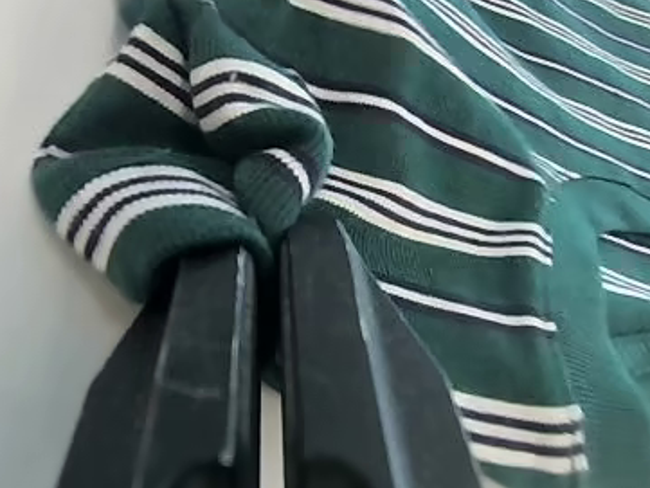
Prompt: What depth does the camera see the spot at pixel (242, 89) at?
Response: 9.5 cm

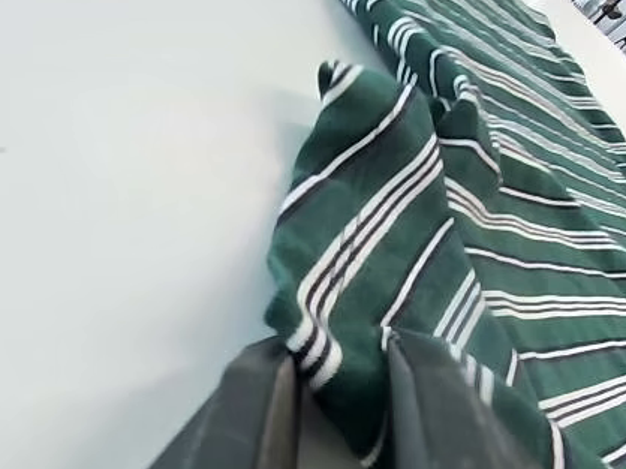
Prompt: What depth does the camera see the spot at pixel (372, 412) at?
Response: 8.4 cm

